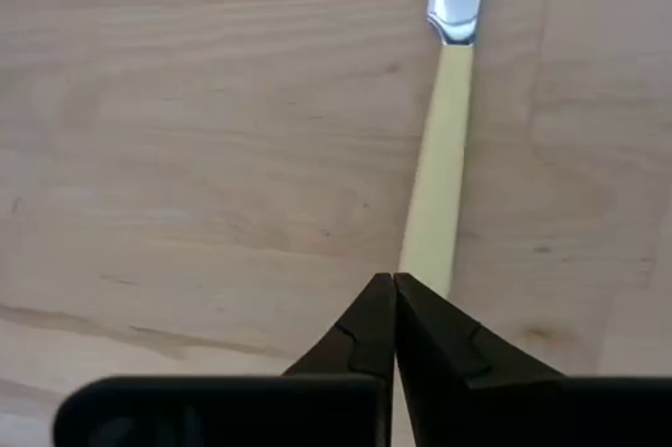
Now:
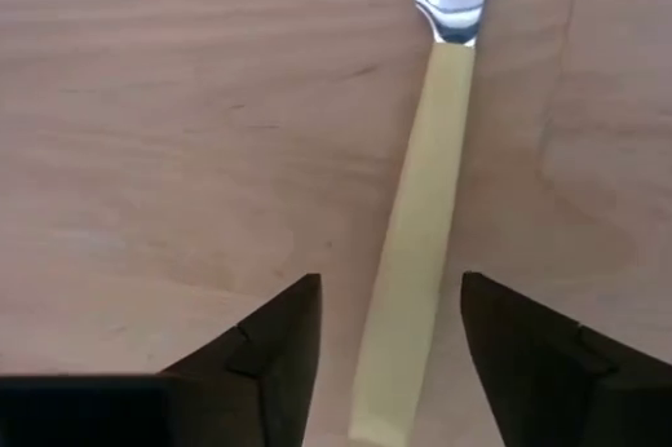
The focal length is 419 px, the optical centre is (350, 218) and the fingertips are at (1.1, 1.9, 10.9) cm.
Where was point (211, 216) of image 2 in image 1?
[271, 190]
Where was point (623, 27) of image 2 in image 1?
[585, 26]
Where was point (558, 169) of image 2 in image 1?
[543, 136]
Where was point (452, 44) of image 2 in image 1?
[456, 46]
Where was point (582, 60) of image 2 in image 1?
[556, 52]
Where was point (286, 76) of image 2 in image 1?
[328, 78]
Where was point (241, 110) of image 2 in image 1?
[294, 105]
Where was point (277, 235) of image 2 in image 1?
[324, 202]
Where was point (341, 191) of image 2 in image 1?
[373, 163]
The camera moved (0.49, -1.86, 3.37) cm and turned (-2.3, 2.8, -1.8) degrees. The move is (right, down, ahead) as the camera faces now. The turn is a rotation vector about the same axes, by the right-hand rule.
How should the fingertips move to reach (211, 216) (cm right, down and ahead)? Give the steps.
In image 1: (271, 190)
Lens distortion: small
Corrected for the turn = (271, 190) rotated by (2.3, -2.8, 1.8) degrees = (250, 170)
Shift in y = 170 - 216 = -46 px
Pixels from centre = 170 - 218 = -48 px
Depth = (focal length × move down - pixels from centre × move ahead) / shift = (419 × (-1.86) - (-48) × 3.37) / (-46) = (-779.34 - (-161.76)) / (-46) = -617.58 / (-46) = 13.4 cm
Right of the camera = (x - centre x) × depth / focal length = (211 - 350) × 13.4 / 419 = -4.4 cm
Down from the camera = (y - centre y) × depth / focal length = (216 - 218) × 13.4 / 419 = -0.1 cm
Offset = (right, down, depth) - fingertips = (-4.4, -0.1, 13.4) - (1.1, 1.9, 10.9) = (-5.5, -2.0, 2.5) cm
Between the fingers? no
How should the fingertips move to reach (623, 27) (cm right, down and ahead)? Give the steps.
In image 1: (585, 26)
Lens distortion: small
Corrected for the turn = (585, 26) rotated by (2.3, -2.8, 1.8) degrees = (569, 18)
Shift in x = 569 - 623 = -54 px
Pixels from centre = 569 - 350 = 219 px
Depth = (focal length × move right - pixels from centre × move ahead) / shift = (419 × 0.49 - 219 × 3.37) / (-54) = (205.31 - 738.03) / (-54) = -532.72 / (-54) = 9.9 cm
Right of the camera = (x - centre x) × depth / focal length = (623 - 350) × 9.9 / 419 = 6.5 cm
Down from the camera = (y - centre y) × depth / focal length = (27 - 218) × 9.9 / 419 = -4.5 cm
Offset = (right, down, depth) - fingertips = (6.5, -4.5, 9.9) - (1.1, 1.9, 10.9) = (5.4, -6.4, -1.0) cm
Between the fingers? no
